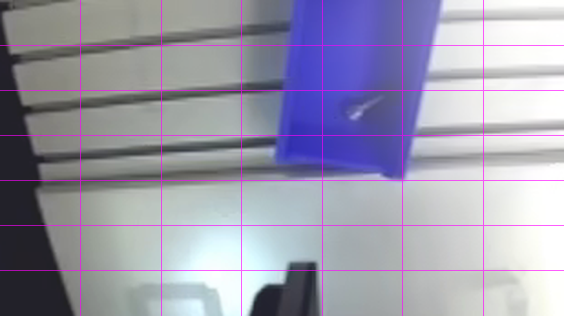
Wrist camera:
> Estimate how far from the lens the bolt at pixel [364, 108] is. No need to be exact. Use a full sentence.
The bolt at pixel [364, 108] sits 588 mm from the camera.
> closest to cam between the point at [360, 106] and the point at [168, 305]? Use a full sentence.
Of the point at [360, 106] and the point at [168, 305], nearest the camera position is the point at [360, 106].
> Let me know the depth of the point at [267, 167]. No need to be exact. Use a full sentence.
From the viewpoint of this photo, the point at [267, 167] is 625 mm away.
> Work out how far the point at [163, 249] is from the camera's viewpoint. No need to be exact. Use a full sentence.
From the lens, the point at [163, 249] is about 661 mm away.
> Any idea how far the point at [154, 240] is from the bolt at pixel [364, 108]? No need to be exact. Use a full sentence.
distance from the point at [154, 240] to the bolt at pixel [364, 108] is roughly 236 mm
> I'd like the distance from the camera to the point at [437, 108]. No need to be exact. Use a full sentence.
The point at [437, 108] sits 584 mm from the camera.
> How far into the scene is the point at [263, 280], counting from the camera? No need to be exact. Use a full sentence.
Judging by eye, the point at [263, 280] is 662 mm from the camera.
